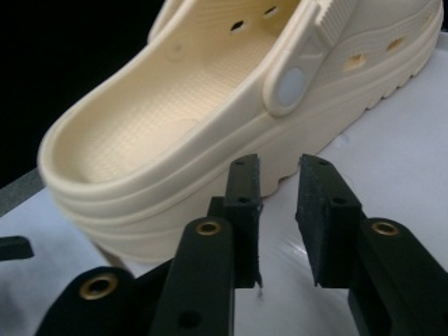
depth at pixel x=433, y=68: 20.0 cm
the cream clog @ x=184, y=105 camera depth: 18.2 cm
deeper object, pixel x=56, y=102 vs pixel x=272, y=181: pixel x=56, y=102
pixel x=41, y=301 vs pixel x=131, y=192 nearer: pixel x=131, y=192
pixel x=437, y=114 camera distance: 17.1 cm
